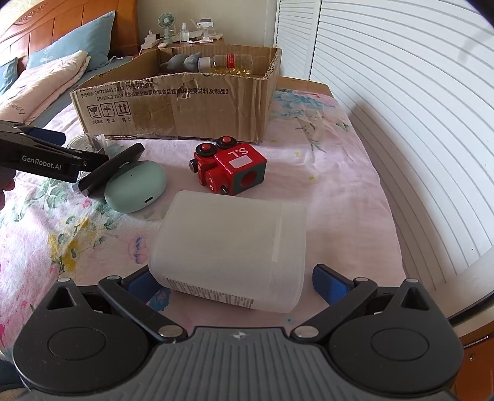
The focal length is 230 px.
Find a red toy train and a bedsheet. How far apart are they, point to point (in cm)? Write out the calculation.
Red toy train: at (230, 167), depth: about 17.9 cm
Bedsheet: at (55, 233), depth: about 16.5 cm
Offset across the image: about 17.4 cm
Depth offset = 17.9 - 16.5 = 1.4 cm
Total distance = sqrt(offset across the image^2 + depth offset^2) = sqrt(17.4^2 + 1.4^2) = 17.5 cm
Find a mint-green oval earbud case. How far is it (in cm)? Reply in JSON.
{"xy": [138, 184], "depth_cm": 17.5}
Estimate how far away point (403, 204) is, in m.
0.331
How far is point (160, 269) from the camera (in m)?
0.105
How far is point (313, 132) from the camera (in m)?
0.263
